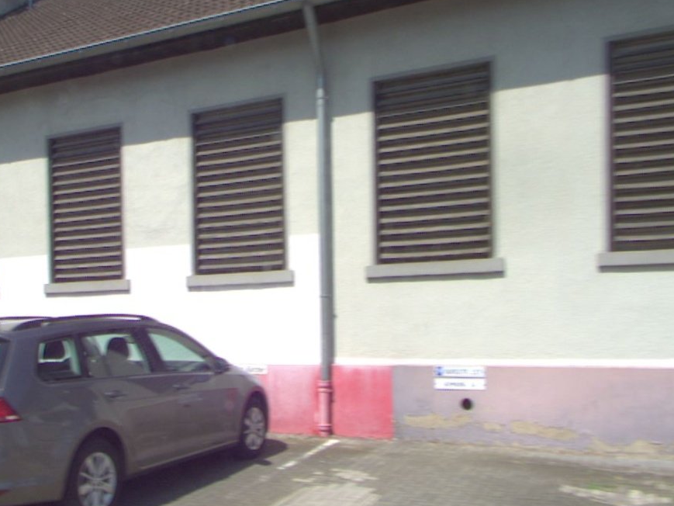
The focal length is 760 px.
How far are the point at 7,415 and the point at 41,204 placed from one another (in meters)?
6.88

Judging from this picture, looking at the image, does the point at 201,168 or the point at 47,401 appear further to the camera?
the point at 201,168

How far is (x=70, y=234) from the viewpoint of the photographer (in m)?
10.7

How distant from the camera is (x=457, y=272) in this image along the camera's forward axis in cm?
868

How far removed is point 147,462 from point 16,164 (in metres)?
6.76

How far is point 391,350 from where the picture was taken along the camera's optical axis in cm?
892

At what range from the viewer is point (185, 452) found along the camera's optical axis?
20.4ft

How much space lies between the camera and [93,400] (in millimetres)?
5245

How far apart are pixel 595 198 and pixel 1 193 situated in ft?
26.5

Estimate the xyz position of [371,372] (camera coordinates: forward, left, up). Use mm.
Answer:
(8900, -382, -1323)

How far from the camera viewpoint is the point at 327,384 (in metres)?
8.94

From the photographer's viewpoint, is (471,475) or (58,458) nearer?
(58,458)

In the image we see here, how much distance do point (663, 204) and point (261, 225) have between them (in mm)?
4316

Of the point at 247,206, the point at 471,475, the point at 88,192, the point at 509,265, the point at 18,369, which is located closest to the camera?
the point at 18,369

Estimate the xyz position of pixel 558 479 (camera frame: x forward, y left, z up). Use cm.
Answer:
(702, -193, -193)

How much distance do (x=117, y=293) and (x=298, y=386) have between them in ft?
9.76

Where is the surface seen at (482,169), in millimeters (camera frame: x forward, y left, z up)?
(8846, -1537, 853)

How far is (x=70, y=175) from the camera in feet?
35.2

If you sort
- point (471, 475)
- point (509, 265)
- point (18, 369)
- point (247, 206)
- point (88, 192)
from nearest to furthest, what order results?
1. point (18, 369)
2. point (471, 475)
3. point (509, 265)
4. point (247, 206)
5. point (88, 192)

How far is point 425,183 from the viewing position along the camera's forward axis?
898 cm

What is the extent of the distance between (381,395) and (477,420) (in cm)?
107

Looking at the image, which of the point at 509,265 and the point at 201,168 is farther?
the point at 201,168

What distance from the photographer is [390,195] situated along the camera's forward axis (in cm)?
923
